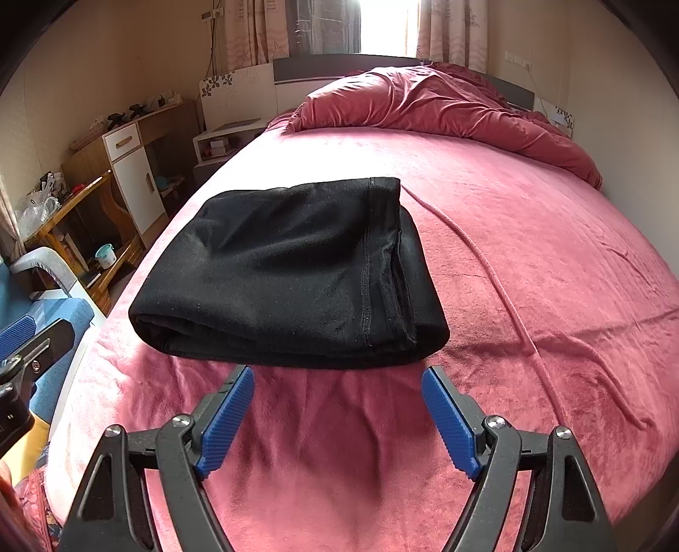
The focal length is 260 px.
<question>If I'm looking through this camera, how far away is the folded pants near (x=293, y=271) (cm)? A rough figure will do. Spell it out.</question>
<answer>twenty-four centimetres</answer>
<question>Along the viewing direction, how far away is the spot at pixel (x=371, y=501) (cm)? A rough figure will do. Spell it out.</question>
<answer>sixteen centimetres</answer>
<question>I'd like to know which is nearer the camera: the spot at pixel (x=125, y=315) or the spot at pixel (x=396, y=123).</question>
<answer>the spot at pixel (x=125, y=315)</answer>
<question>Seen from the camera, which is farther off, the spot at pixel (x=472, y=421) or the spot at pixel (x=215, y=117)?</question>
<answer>the spot at pixel (x=215, y=117)</answer>
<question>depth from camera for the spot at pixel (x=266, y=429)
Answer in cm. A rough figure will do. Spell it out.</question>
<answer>twenty centimetres</answer>
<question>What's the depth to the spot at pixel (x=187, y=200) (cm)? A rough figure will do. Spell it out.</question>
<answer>one hundred sixty centimetres</answer>
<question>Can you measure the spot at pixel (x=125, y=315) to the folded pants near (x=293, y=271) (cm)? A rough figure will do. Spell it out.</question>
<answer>twenty-nine centimetres</answer>
